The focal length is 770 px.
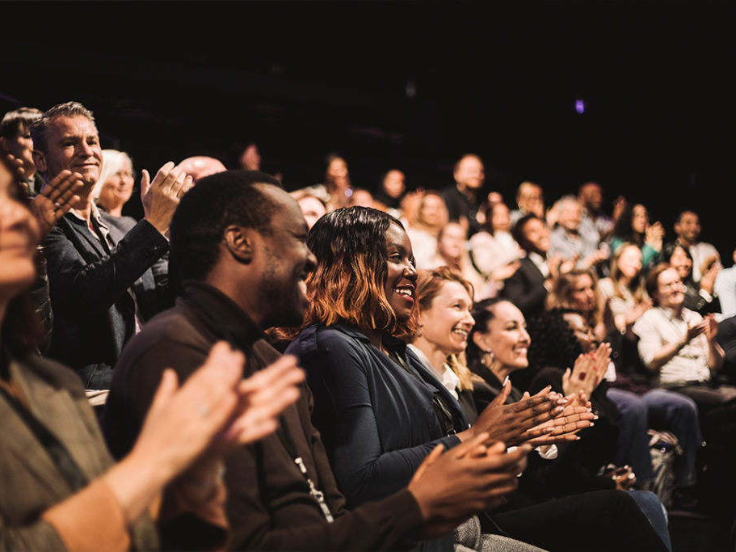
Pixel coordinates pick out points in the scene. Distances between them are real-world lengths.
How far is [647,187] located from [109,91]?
5.48 m

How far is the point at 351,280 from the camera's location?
212 cm

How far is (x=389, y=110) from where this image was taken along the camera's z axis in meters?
8.37

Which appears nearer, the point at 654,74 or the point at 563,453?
the point at 563,453

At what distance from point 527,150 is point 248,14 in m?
3.38

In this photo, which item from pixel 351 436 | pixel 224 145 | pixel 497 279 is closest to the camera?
pixel 351 436

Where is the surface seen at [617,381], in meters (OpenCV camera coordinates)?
(1.52, 0.64, 4.68)

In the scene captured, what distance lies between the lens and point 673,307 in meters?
4.96

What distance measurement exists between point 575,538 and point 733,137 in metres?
5.57

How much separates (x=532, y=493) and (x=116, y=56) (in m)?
5.10

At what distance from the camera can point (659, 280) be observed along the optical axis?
504 centimetres

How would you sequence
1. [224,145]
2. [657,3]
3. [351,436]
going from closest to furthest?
[351,436]
[657,3]
[224,145]

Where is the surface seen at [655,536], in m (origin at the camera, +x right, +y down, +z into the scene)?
(0.84, 0.76, 2.25)

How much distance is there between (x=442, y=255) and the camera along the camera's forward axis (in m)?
4.96

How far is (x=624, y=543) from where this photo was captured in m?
2.24

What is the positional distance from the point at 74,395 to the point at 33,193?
5.85 ft

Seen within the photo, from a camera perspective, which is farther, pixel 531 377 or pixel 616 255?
pixel 616 255

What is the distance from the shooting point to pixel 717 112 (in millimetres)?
6999

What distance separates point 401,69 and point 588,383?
5710mm

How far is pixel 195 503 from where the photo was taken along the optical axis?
111cm

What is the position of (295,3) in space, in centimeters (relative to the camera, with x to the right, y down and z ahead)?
(-68, -253, 722)

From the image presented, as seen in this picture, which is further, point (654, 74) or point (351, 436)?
point (654, 74)

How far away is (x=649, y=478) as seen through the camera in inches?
162
